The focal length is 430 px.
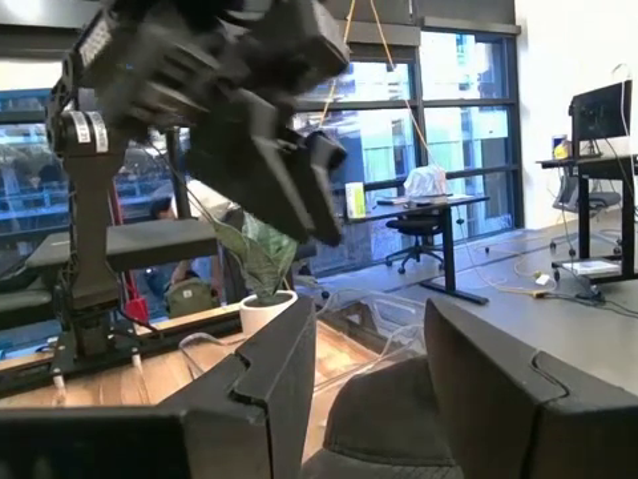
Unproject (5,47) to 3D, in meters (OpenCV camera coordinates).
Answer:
(-2.353, -1.445, 3.304)

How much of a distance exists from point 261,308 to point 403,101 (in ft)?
15.047

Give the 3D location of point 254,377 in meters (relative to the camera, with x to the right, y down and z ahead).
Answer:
(-0.010, 0.021, 0.065)

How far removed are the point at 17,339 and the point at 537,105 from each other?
5.714 metres

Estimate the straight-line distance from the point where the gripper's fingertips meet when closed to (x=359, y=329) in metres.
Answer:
0.600

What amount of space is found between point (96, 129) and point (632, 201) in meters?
3.459

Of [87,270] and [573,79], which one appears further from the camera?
[573,79]

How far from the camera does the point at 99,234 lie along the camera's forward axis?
23.97 inches

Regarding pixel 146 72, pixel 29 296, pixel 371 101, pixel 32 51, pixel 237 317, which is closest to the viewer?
pixel 146 72

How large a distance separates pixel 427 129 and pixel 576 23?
6.938 feet

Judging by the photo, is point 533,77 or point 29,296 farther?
point 533,77

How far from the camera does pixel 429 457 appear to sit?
0.275 metres

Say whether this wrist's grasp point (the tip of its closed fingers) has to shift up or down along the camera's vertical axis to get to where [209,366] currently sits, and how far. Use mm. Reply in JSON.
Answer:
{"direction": "down", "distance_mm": 173}

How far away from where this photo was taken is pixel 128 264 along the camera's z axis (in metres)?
1.038

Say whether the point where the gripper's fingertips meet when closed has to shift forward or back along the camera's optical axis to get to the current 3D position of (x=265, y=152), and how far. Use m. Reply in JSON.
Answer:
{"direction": "forward", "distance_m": 0.123}

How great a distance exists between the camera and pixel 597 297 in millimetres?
2980

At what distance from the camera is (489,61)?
5.229 m

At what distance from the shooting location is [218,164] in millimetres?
241

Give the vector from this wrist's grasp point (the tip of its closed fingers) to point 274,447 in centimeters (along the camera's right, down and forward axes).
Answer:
(-2.2, 1.1, -4.6)

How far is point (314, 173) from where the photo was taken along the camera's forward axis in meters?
0.282

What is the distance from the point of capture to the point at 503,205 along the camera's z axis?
5.500 m

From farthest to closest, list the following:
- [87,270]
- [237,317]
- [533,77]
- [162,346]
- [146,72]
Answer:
[533,77], [237,317], [162,346], [87,270], [146,72]

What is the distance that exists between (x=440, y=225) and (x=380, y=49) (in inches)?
90.81

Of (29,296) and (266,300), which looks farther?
(29,296)

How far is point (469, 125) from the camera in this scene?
5207mm

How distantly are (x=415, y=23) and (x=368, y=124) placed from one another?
1224 millimetres

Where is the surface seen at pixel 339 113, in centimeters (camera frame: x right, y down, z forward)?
(22.4, -132.7, 454.2)
